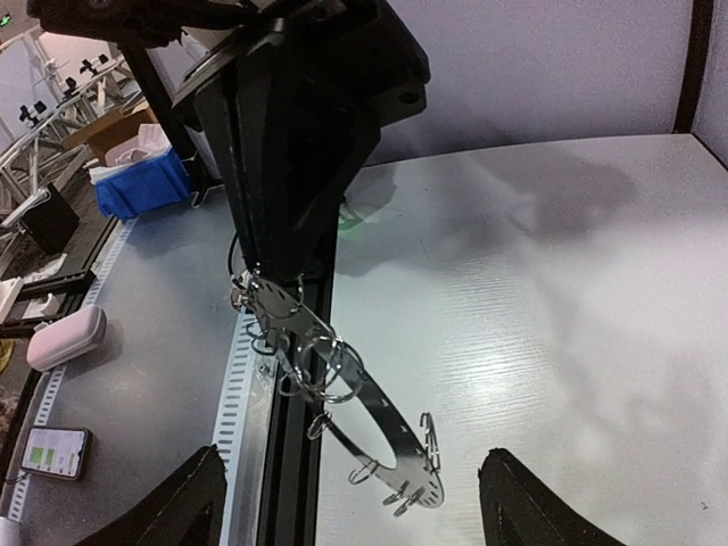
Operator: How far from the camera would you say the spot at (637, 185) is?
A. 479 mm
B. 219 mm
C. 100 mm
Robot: A
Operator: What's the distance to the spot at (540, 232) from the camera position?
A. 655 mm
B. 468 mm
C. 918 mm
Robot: B
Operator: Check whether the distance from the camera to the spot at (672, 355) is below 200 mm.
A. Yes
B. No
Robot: B
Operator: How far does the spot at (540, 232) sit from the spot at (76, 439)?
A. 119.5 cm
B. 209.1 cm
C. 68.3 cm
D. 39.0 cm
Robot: C
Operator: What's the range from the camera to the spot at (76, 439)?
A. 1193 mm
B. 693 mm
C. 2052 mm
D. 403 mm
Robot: D
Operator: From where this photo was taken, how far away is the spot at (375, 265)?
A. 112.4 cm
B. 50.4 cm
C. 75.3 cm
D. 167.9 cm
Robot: B
